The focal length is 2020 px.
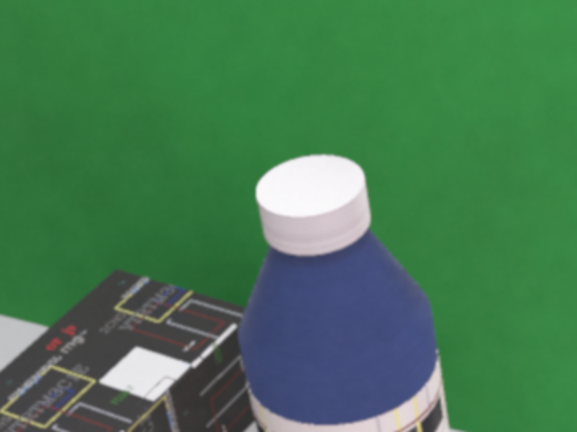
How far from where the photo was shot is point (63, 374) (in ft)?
2.132

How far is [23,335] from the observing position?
0.794m

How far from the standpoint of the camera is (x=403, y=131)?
0.642m

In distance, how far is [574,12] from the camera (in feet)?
1.914

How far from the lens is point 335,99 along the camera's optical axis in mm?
649

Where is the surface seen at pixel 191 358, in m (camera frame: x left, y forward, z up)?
(0.031, 0.647, -0.046)

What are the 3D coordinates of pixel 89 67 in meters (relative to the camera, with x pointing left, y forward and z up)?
(0.069, 0.700, 0.052)

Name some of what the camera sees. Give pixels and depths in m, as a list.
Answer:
- bottle (351,419): 0.571 m

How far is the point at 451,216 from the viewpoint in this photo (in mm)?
651

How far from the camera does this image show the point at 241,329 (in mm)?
585

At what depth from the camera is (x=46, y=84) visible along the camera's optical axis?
0.717m
